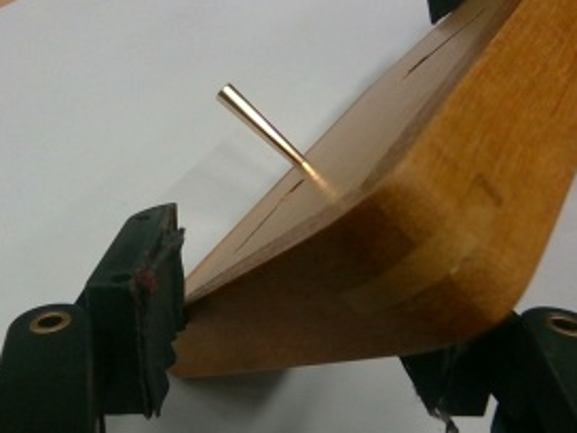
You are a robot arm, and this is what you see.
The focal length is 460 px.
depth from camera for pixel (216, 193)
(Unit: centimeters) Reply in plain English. From where the picture was taken, pixel (216, 193) is about 20 centimeters away.
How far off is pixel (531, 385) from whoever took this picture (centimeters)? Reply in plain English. From the viewpoint of this photo, pixel (531, 385) is 7 centimeters away.
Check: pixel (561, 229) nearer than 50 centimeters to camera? Yes.
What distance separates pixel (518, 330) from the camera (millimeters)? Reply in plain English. Pixel (518, 330) has a depth from the camera of 74 millimeters.
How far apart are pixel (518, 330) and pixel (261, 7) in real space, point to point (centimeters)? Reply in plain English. The 3D distance between pixel (518, 330) and pixel (261, 7) comes to 30 centimeters.
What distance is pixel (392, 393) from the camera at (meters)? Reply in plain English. Pixel (392, 393) is at a depth of 0.15 meters.
